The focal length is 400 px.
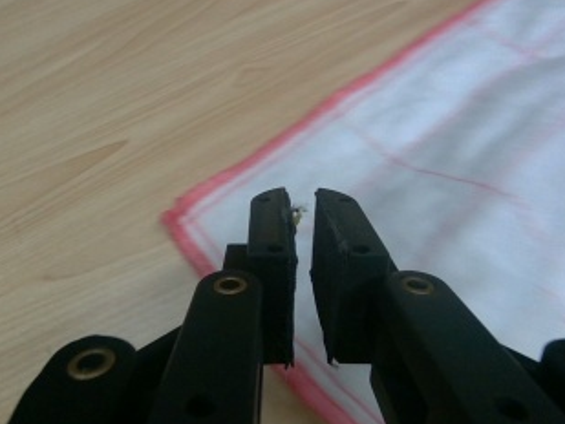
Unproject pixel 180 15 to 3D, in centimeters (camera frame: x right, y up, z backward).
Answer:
(-6.4, 12.2, -24.2)

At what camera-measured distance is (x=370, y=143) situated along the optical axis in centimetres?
18.7

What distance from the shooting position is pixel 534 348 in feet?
0.47

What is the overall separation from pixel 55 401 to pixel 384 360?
0.05 meters

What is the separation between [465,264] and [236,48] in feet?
0.53

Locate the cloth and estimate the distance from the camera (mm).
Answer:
(507,147), 181 mm

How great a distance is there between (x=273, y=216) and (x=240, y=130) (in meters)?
0.11

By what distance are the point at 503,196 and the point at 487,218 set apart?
0.044 feet

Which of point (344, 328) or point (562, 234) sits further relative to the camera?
point (562, 234)

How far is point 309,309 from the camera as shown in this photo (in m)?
0.15

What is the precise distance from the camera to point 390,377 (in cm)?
7.0

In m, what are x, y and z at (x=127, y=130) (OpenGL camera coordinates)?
(-0.080, 0.042, -0.201)

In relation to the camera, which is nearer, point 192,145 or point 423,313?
point 423,313

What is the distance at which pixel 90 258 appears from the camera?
0.17 m

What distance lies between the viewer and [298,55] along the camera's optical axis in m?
0.22

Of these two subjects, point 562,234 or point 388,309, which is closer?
point 388,309

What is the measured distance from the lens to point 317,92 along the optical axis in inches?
8.04

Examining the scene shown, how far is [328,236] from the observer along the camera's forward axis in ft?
0.29
